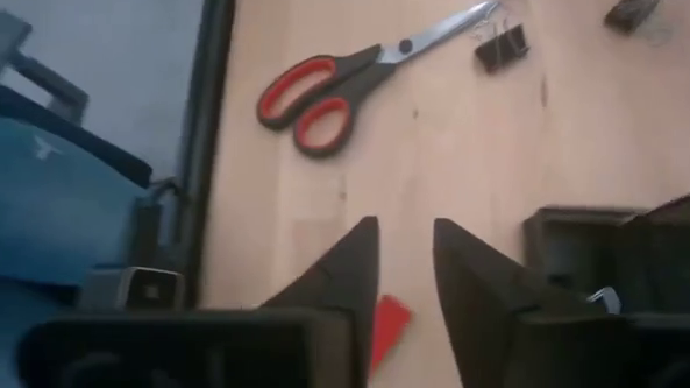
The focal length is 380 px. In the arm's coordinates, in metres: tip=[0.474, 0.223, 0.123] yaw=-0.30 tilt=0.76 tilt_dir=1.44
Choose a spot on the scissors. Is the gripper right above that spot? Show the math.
Scissors: at (357, 71)
Spot straight below the gripper: (423, 287)
Gap right in the image ~ -0.038 m
Gap up in the image ~ 0.141 m
Image right, in the arm's axes = (cos(yaw), sin(yaw)) = (cos(-0.30), sin(-0.30)) = (0.955, -0.296)
Image up, in the arm's axes = (-sin(yaw), cos(yaw)) = (0.296, 0.955)
Move = gap right * image right + gap up * image up = -0.038 * (0.955, -0.296) + 0.141 * (0.296, 0.955) = (0.005, 0.146) m
Goal = tip + move = (0.474, 0.223) + (0.005, 0.146) = (0.479, 0.369) m
Length of the move = sqrt(0.005**2 + 0.146**2) = 0.146 m
Lined up (within 0.02 m)? 0.146 >= 0.02, so no
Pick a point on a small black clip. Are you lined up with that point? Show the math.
Small black clip: at (505, 49)
Spot straight below the gripper: (423, 287)
Gap right in the image ~ 0.064 m
Gap up in the image ~ 0.157 m
Image right, in the arm's axes = (cos(yaw), sin(yaw)) = (cos(-0.30), sin(-0.30)) = (0.955, -0.296)
Image up, in the arm's axes = (-sin(yaw), cos(yaw)) = (0.296, 0.955)
Move = gap right * image right + gap up * image up = 0.064 * (0.955, -0.296) + 0.157 * (0.296, 0.955) = (0.108, 0.131) m
Goal = tip + move = (0.474, 0.223) + (0.108, 0.131) = (0.582, 0.354) m
Length of the move = sqrt(0.108**2 + 0.131**2) = 0.170 m
Lined up (within 0.02 m)? 0.170 >= 0.02, so no
